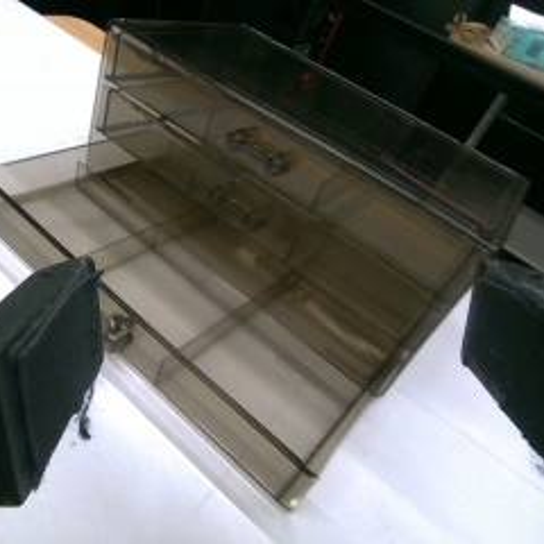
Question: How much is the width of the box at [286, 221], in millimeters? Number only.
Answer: 232

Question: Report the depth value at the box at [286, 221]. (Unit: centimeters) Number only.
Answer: 25.3

